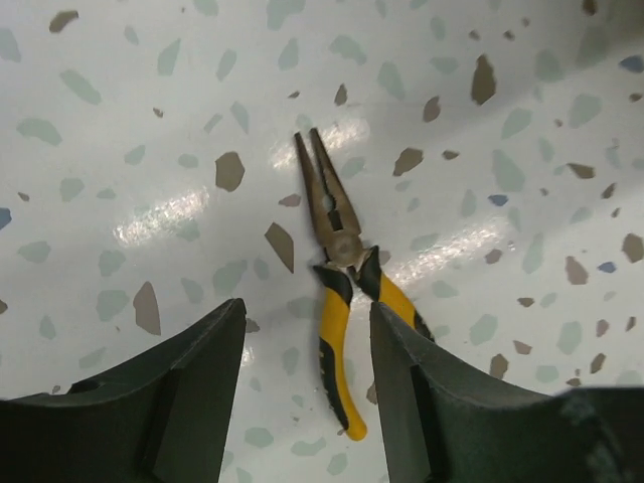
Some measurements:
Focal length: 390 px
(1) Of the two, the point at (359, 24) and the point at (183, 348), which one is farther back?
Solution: point at (359, 24)
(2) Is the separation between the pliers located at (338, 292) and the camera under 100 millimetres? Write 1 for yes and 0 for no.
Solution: 0
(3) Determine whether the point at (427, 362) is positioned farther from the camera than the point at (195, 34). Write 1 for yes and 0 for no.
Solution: 0
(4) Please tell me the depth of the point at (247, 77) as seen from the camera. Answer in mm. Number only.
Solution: 188
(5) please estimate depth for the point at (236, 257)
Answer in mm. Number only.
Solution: 199
